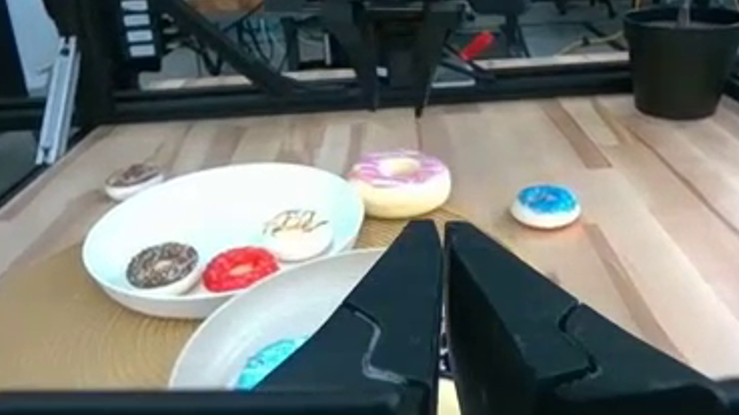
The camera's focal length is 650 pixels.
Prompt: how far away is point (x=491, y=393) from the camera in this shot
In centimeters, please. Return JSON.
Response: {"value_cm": 7.8}

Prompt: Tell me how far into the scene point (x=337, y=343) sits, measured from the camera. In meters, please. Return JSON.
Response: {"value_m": 0.067}

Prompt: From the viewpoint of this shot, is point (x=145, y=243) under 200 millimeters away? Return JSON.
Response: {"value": false}

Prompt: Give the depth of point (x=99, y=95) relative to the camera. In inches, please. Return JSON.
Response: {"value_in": 29.6}

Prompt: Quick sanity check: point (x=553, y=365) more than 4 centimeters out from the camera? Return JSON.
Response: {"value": true}

